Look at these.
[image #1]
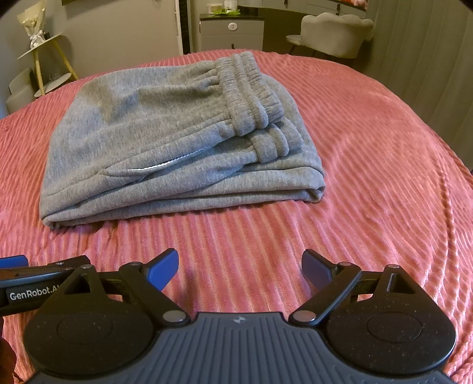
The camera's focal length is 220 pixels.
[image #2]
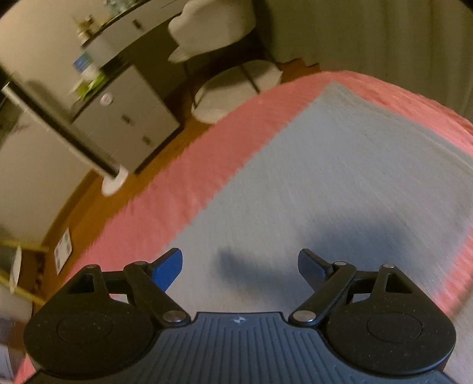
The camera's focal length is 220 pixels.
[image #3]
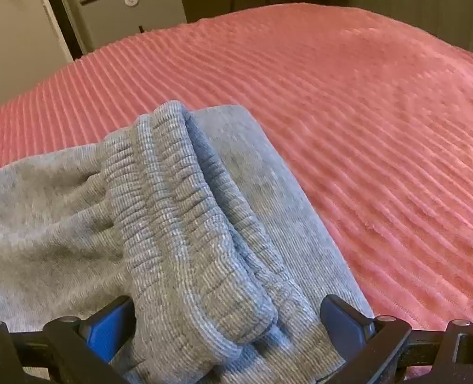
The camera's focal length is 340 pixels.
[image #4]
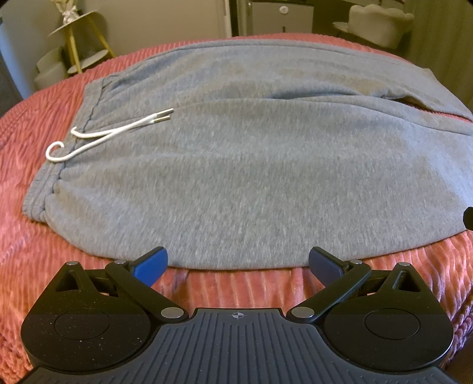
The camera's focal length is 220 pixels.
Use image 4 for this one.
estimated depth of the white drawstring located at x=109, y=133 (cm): 25.0
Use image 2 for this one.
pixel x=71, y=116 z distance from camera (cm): 81.9
